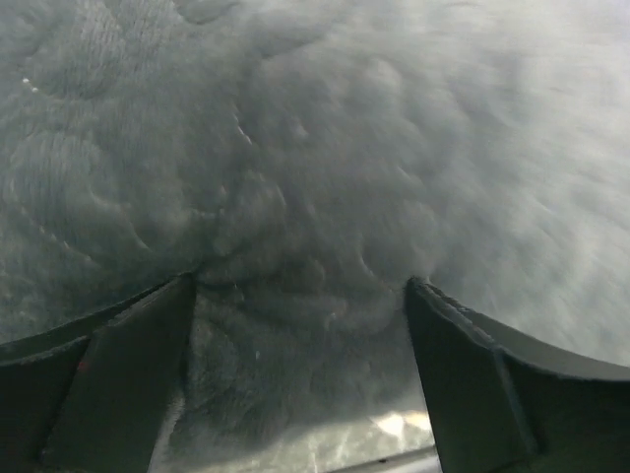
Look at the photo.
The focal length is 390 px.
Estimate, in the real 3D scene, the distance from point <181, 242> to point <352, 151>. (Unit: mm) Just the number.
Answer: 74
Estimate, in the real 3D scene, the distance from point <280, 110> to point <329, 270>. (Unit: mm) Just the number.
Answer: 65
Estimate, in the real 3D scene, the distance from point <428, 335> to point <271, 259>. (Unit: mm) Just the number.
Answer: 66
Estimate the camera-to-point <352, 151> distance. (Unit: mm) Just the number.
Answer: 150
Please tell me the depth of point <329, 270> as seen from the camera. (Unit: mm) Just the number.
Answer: 156
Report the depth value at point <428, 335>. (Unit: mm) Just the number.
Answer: 118
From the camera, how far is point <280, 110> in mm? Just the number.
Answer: 143
